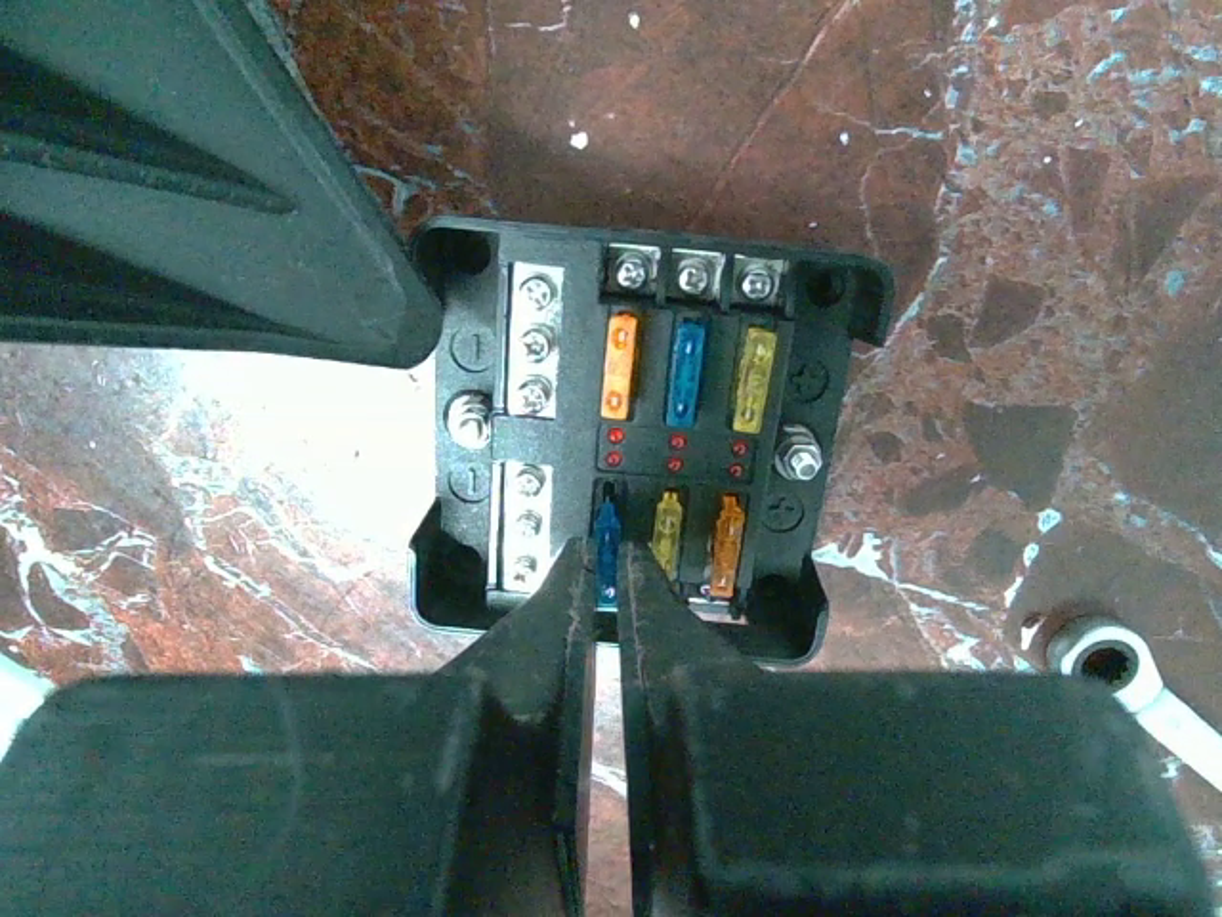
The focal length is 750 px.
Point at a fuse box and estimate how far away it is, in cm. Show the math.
Location: (652, 451)
Edges: (434, 416), (832, 462)
Span in the image = sqrt((832 - 434)**2 + (462 - 416)**2) = 401 px
Actual span ~ 8.2 cm
Distance = focal length * actual span / span in the image = 750 * 8.2 / 401 = 15.3 cm
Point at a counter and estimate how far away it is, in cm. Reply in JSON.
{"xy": [1030, 232], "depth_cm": 15.7}
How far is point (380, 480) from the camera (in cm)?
18.3
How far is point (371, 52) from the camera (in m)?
0.152
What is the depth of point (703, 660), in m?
0.085
